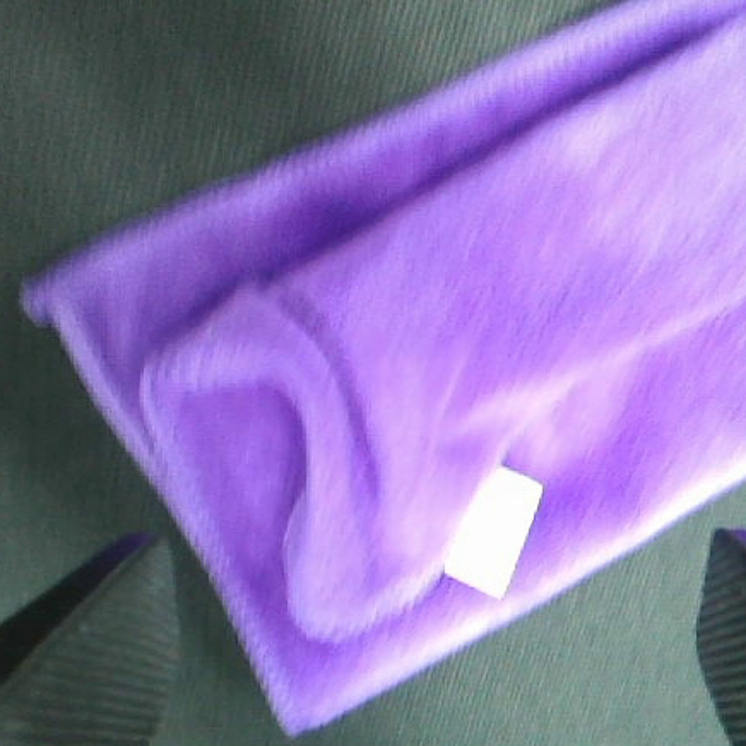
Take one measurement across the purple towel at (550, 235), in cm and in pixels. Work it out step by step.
Physical span: about 13.8 cm
Opposite edges: (465, 79), (697, 504)
Span in the image = sqrt((697 - 465)^2 + (504 - 79)^2) = 484 px
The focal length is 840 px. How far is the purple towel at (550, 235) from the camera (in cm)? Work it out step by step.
Distance = focal length * physical span / span in the image = 840 * 13.8 / 484 = 24.0 cm
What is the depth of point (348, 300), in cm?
20.1
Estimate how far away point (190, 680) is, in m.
0.221
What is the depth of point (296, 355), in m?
0.198
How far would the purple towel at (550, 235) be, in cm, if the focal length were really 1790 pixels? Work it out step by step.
Distance = focal length * physical span / span in the image = 1790 * 13.8 / 484 = 51.0 cm
